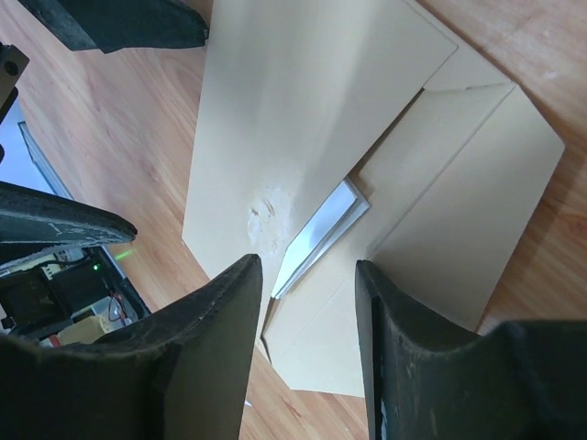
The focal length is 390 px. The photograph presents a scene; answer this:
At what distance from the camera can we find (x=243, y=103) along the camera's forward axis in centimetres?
16.6

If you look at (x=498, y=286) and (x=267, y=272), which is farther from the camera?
(x=267, y=272)

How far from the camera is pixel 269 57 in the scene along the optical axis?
0.468ft

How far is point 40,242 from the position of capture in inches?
5.43

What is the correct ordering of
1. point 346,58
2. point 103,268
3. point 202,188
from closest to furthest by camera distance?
point 346,58 < point 202,188 < point 103,268

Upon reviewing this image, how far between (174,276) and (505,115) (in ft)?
1.053

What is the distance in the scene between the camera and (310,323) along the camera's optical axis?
0.198 meters

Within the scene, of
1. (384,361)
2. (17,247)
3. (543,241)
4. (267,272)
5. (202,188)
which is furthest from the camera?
(202,188)

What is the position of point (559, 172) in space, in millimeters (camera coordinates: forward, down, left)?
(85, -11, -60)

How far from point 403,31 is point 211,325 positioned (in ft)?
0.283

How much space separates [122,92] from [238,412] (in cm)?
23.3

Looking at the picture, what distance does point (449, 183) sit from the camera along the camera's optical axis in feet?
0.353

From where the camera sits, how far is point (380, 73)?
0.110 metres

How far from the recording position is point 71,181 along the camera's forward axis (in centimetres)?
55.5

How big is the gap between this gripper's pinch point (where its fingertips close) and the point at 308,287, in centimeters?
3.8

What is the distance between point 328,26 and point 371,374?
99 mm

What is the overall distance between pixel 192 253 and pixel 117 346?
0.786 ft

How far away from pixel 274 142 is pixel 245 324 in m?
0.075

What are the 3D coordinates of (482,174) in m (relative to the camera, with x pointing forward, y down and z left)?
(0.099, -0.012, -0.050)

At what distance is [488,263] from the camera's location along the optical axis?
0.108 metres

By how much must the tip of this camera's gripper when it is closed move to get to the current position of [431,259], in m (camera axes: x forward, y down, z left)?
(-0.026, -0.004, -0.039)

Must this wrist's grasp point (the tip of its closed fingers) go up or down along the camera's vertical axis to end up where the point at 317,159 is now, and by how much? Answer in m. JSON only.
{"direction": "up", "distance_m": 0.039}

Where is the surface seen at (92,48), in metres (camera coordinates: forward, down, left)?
(0.183, -0.078, 0.091)

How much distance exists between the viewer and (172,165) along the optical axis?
25.7cm

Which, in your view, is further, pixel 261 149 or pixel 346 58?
pixel 261 149

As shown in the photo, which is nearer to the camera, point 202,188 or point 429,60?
point 429,60

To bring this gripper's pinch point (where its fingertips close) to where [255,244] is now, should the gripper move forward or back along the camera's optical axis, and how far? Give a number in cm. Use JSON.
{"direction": "forward", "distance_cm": 5.7}
